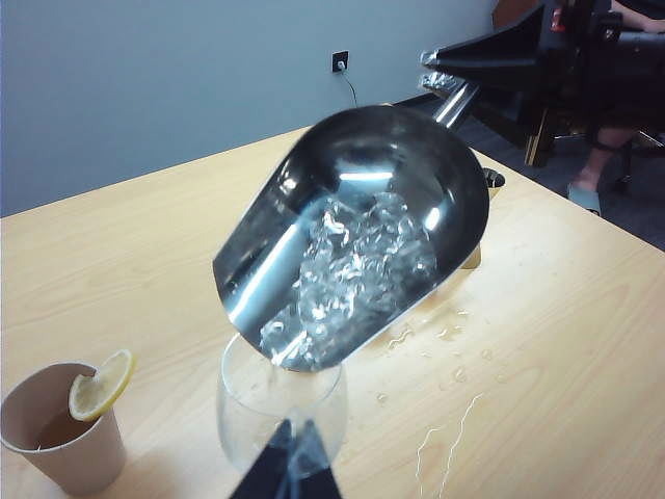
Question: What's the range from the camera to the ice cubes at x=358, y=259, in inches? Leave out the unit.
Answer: 10.1

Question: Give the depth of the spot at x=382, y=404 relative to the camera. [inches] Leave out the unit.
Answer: 18.1

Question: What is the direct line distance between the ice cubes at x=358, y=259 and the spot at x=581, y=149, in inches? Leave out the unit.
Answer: 108.8

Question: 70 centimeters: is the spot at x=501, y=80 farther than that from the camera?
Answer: no

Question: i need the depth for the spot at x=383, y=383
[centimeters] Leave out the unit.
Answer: 47.9

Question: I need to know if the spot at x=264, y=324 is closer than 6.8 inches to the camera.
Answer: no

